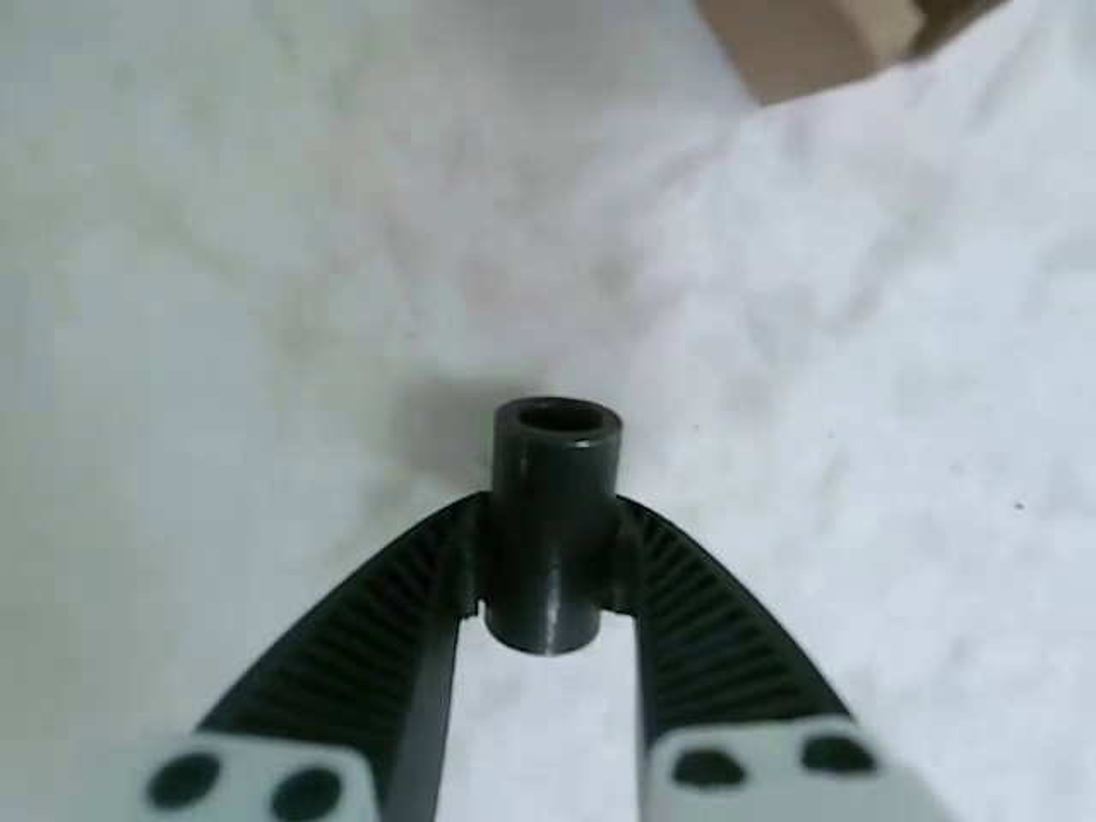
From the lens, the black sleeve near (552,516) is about 4 inches away.
